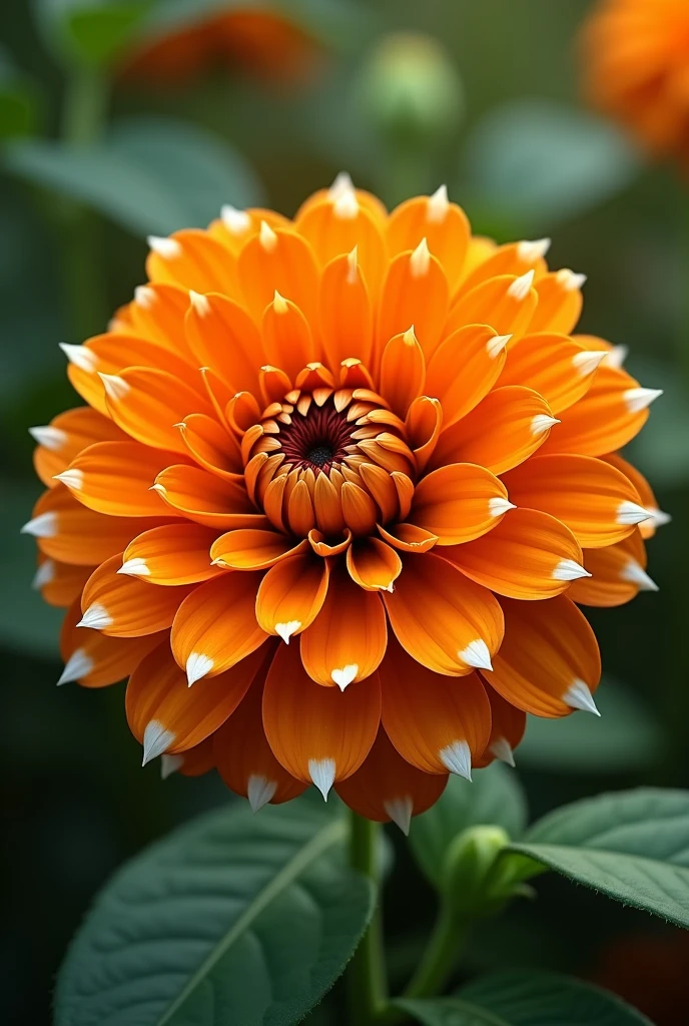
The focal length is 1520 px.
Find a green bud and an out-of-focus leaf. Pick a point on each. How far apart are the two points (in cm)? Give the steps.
Green bud: at (412, 90), depth ≈ 42.5 cm
Out-of-focus leaf: at (543, 164), depth ≈ 43.2 cm
Offset in the image plane ≈ 4.2 cm
Depth offset = 43.2 − 42.5 = 0.7 cm
Total distance = √(offset in the image plane² + depth offset²) = √(4.2² + 0.7²) = 4.3 cm
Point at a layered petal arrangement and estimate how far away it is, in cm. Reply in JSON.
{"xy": [342, 499], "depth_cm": 25.9}
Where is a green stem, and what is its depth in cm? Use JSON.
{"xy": [438, 956], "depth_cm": 29.6}
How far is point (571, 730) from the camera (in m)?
0.359
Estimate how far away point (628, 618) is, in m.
0.459
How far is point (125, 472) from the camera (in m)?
0.262
